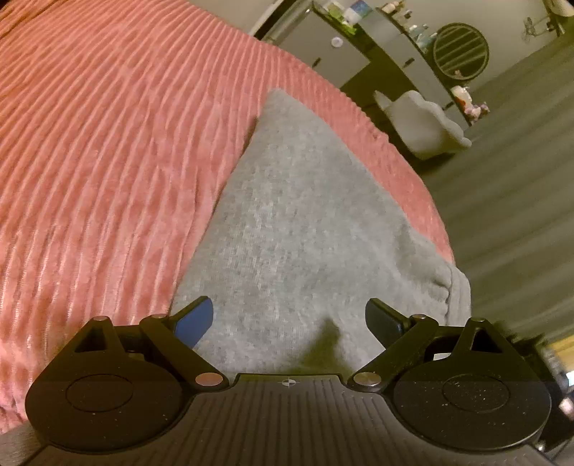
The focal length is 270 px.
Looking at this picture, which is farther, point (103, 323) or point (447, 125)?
point (447, 125)

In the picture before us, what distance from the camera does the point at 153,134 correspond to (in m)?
0.211

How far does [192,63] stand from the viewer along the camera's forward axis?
26.5 cm

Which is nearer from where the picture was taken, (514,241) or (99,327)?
(99,327)

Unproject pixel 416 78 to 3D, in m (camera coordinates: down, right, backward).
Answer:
(-0.913, 0.701, -1.194)

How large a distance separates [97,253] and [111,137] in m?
0.106

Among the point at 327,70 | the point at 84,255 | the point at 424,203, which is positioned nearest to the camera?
the point at 84,255

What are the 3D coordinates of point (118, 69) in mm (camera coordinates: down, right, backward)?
(-177, -178, -191)

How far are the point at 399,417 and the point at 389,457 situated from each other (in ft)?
0.039

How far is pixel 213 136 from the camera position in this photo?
0.245m

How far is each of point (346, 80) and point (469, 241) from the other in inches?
43.13

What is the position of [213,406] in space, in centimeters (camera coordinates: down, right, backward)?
(3.8, -1.8, -5.1)

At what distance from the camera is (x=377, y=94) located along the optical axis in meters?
1.336

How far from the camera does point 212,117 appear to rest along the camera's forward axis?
249 millimetres

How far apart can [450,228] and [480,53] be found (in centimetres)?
134.4

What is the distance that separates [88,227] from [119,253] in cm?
3.2

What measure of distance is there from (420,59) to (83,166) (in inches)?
62.00

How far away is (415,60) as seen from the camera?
110.3cm

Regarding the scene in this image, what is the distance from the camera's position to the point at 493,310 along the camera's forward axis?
0.938 m

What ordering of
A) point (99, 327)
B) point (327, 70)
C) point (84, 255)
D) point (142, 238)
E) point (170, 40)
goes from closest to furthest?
point (99, 327) < point (84, 255) < point (142, 238) < point (170, 40) < point (327, 70)

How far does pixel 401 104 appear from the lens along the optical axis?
1206 millimetres

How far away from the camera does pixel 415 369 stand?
0.202 ft

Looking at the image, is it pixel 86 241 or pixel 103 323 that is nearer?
pixel 103 323
